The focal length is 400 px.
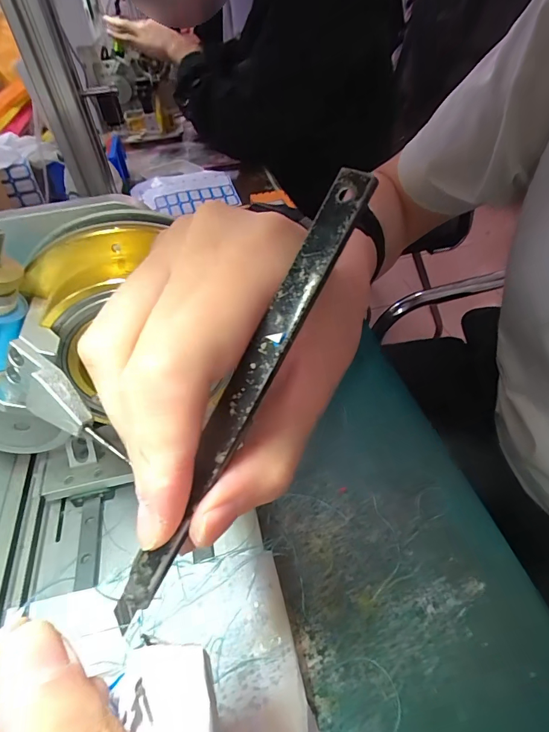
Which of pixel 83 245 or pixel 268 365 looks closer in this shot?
pixel 268 365

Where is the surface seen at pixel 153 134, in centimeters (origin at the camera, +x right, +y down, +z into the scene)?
(-26.0, -49.7, 86.0)

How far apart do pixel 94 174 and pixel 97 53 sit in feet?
2.381

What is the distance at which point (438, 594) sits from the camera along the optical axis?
251 millimetres

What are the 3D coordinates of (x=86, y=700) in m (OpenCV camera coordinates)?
(-0.044, 0.079, 0.095)

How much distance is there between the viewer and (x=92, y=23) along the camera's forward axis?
66.4 cm

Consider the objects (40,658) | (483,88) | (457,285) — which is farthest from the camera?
(457,285)

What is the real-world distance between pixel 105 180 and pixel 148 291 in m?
0.209

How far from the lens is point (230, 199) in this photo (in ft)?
2.247

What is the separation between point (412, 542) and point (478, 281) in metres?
0.404

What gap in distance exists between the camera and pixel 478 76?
285mm

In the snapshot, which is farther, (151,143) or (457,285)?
(151,143)

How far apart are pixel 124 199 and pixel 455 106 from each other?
0.849ft

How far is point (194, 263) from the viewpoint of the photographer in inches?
4.80

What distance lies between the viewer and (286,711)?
0.640ft

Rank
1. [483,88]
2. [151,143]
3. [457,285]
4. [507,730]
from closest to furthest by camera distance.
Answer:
[507,730], [483,88], [457,285], [151,143]

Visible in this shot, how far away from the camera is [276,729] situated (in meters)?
0.190

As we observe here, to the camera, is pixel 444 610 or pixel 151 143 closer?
pixel 444 610

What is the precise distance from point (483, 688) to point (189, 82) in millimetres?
878

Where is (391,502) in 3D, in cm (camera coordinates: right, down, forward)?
(8.6, 10.0, 29.4)

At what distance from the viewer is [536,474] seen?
354 mm

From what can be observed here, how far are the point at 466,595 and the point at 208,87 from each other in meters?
0.800

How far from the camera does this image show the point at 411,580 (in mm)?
258
